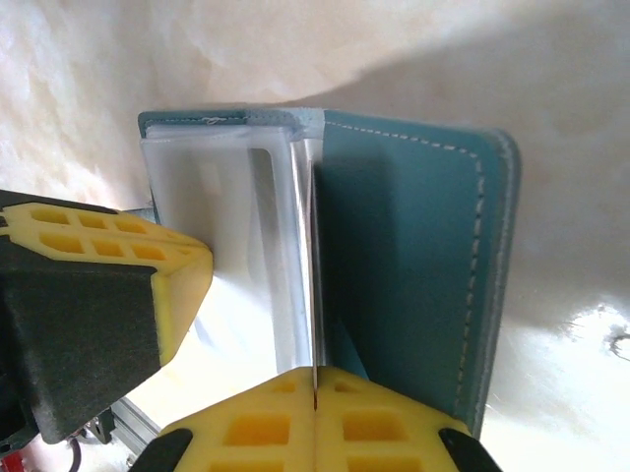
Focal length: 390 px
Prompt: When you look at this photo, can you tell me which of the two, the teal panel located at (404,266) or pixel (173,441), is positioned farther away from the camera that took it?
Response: The teal panel located at (404,266)

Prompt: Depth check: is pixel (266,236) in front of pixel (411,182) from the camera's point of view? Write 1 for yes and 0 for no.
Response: 0

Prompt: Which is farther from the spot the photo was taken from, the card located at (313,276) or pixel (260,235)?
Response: Pixel (260,235)

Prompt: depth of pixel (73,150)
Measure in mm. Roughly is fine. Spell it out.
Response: Two hundred five millimetres

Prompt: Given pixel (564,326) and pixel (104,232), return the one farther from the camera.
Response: Pixel (104,232)

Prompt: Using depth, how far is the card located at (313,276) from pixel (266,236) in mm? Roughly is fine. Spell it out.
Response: Twenty-nine millimetres

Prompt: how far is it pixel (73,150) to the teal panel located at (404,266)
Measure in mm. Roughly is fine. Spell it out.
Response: One hundred ninety-five millimetres

